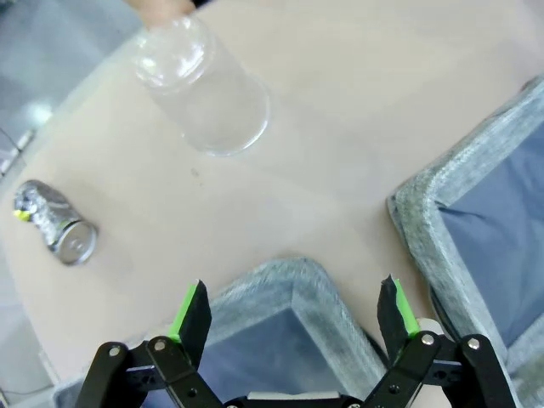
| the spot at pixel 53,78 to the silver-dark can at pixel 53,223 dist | 1616 mm. |
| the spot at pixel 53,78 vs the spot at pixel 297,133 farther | The spot at pixel 53,78. |
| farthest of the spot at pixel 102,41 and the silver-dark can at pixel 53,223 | The spot at pixel 102,41. |
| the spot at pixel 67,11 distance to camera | 1003 mm. |
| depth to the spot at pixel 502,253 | 220 mm. |
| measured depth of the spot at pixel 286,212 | 261 mm. |
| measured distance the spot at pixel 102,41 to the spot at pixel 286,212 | 1629 mm. |
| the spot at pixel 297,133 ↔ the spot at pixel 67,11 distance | 1521 mm. |
